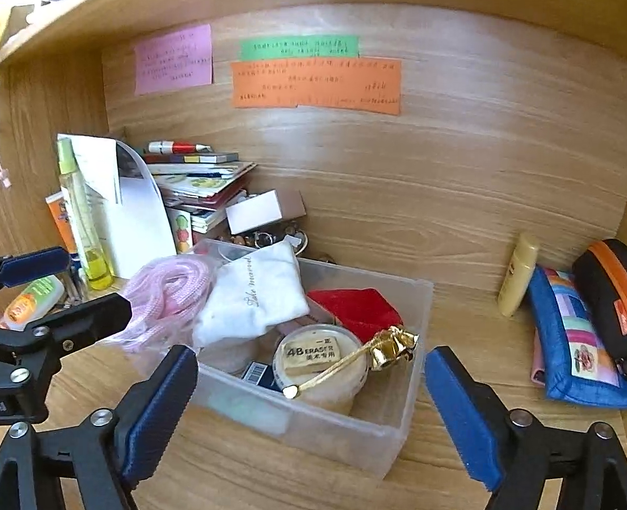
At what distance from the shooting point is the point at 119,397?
0.251 meters

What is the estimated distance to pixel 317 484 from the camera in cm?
19.6

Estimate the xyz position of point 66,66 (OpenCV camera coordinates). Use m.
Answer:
(-0.378, -0.294, 0.325)

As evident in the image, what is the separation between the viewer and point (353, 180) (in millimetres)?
387

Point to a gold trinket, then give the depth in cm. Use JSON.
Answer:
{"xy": [394, 345], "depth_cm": 21.0}

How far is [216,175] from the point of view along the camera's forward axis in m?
0.364

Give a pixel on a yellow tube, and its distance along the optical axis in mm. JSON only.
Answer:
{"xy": [517, 274], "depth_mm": 319}

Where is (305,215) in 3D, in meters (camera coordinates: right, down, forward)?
(-0.010, -0.052, 0.429)

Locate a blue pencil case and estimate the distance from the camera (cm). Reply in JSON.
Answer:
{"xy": [573, 348], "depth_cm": 21.8}

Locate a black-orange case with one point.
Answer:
[625,300]

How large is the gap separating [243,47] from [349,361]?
371 millimetres

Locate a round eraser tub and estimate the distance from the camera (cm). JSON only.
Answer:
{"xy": [315, 363], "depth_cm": 22.1}

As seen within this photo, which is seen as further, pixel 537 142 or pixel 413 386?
pixel 537 142

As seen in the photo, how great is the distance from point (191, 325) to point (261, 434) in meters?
0.107

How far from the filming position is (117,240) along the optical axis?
15.42 inches

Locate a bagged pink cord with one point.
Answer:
(168, 295)

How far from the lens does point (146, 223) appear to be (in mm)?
355

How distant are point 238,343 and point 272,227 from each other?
17.2cm

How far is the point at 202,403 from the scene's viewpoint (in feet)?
0.809

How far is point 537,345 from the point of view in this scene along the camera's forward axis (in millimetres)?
283

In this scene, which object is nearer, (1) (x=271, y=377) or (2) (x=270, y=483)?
(2) (x=270, y=483)

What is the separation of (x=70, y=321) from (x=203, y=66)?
38.3 centimetres
